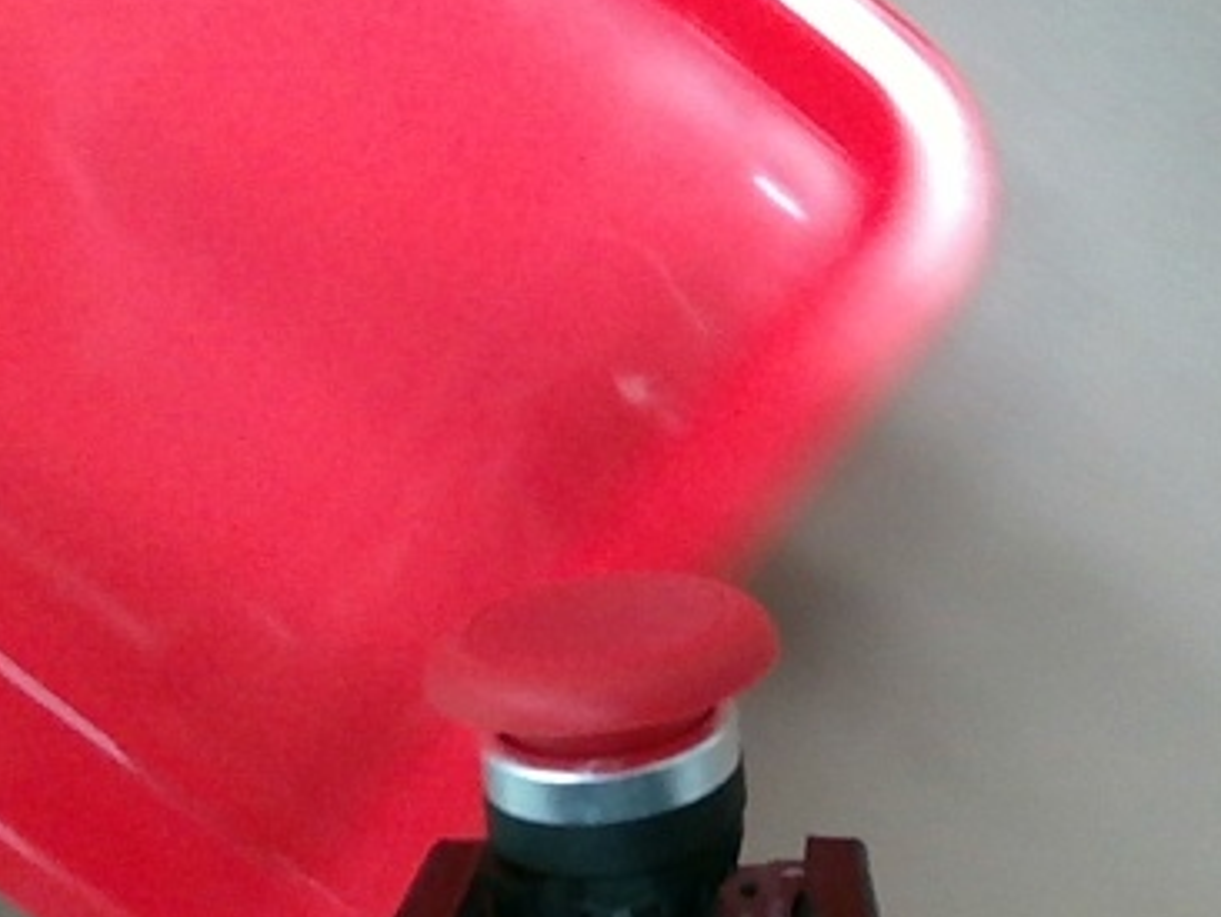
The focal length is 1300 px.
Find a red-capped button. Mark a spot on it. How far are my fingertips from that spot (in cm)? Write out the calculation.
Where the fingertips would meet: at (643, 913), depth ≈ 16.4 cm
Red-capped button: at (592, 661), depth ≈ 14.1 cm
Forward = object depth - fingertip depth = 14.1 - 16.4 = -2.3 cm
Right of the fingertips ≈ -0.4 cm
Down from the fingertips ≈ -3.6 cm
Total distance = sqrt(forward^2 + right^2 + down^2) = sqrt((-2.3)^2 + (-0.4)^2 + (-3.6)^2) = 4.3 cm
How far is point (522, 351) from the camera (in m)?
0.28
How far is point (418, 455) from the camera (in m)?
0.29
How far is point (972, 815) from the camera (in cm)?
29.4
